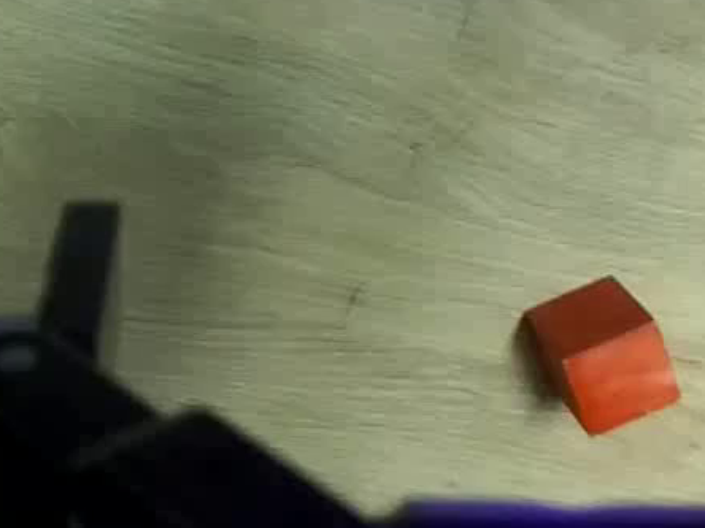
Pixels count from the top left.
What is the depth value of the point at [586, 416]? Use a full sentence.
The distance between the lens and the point at [586, 416] is 49.4 cm.
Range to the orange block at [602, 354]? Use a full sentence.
Measured from the camera, the orange block at [602, 354] is 48.4 cm away.
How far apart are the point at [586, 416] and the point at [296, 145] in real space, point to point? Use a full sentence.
The point at [586, 416] and the point at [296, 145] sit about 16.2 cm from each other.
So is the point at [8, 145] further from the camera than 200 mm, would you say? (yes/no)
Yes
